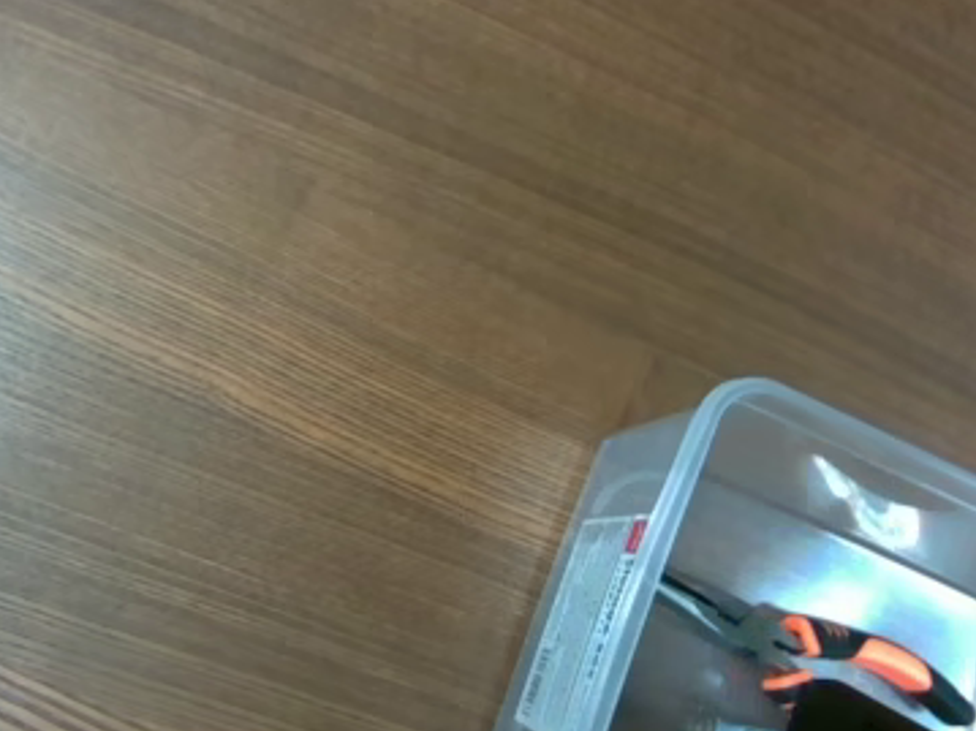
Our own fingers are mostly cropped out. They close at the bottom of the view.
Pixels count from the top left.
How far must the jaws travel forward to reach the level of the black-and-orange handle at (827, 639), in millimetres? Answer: approximately 217 millimetres
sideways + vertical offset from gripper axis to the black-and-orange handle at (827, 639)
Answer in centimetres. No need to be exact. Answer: right 19 centimetres; down 18 centimetres
